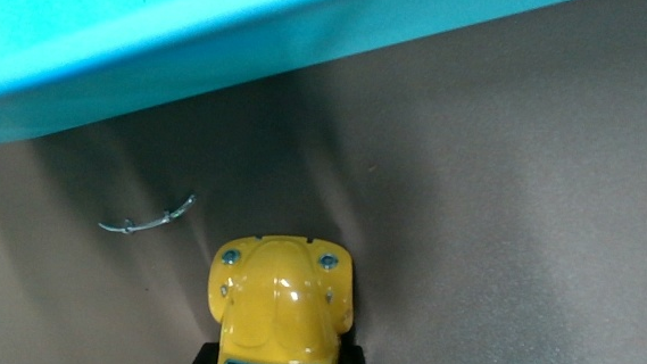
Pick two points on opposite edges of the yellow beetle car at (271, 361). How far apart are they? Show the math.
Real span ≈ 3.7 cm
Opposite edges: (218, 361), (337, 361)
Span in the image = 337 - 218 = 119 px
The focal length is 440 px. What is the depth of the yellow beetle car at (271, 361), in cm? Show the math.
Distance = focal length · real span / span in the image = 440 · 3.7 / 119 = 13.7 cm
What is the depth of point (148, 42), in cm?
7.1
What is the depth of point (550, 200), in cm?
13.9
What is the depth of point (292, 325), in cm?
13.5
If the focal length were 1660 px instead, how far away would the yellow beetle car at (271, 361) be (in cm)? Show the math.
Distance = focal length · real span / span in the image = 1660 · 3.7 / 119 = 51.6 cm
